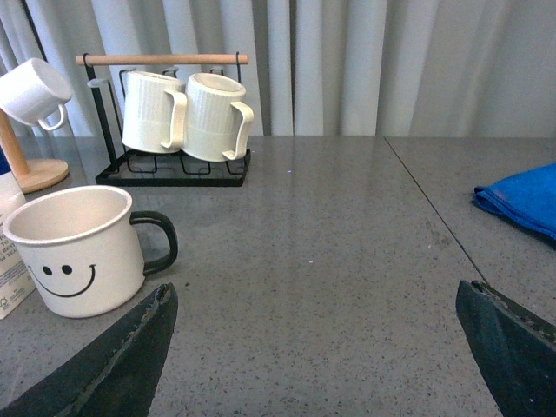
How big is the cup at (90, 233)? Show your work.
Real size ≈ 11.7 cm
Opposite edges: (65, 189), (129, 299)
Size in pixels = √((129 − 65)² + (299 − 189)²) = 127 px
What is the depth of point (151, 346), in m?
0.083
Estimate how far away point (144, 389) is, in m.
0.081
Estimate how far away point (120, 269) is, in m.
0.286
